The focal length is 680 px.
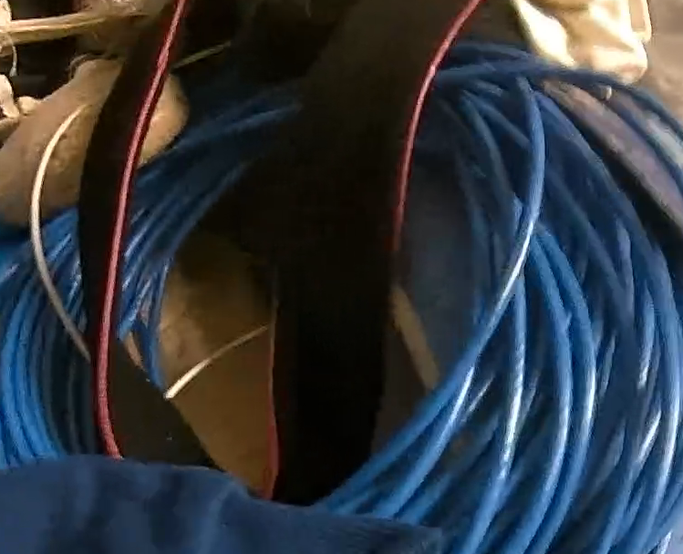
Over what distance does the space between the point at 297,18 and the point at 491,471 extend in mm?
207

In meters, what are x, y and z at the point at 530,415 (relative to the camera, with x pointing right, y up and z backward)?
(0.053, -0.038, -0.181)

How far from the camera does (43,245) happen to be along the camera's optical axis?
288 millimetres

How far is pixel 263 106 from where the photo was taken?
28.2 cm

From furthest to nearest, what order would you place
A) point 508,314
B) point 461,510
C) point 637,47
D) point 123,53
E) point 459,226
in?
1. point 123,53
2. point 637,47
3. point 459,226
4. point 508,314
5. point 461,510

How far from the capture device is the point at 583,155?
230 millimetres

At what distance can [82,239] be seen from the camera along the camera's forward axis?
264 millimetres

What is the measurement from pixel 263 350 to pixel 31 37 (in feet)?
0.730

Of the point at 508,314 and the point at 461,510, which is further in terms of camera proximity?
the point at 508,314

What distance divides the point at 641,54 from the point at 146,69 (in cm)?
21.3

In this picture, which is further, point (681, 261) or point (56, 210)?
point (56, 210)

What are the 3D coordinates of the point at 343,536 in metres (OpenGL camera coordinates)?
(0.000, -0.050, -0.125)

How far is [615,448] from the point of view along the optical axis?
17.8 cm

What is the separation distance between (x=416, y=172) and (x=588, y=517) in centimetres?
13.7

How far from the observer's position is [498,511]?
17.0cm

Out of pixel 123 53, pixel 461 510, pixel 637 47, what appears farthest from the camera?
pixel 123 53

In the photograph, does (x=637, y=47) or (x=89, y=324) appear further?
(x=637, y=47)

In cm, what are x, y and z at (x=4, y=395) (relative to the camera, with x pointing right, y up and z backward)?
(-13.4, -4.1, -24.3)

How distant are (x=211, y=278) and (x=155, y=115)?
9.1 cm

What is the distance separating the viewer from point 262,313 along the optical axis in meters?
0.330

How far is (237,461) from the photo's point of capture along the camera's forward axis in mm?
258

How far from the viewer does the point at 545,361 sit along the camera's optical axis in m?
0.189
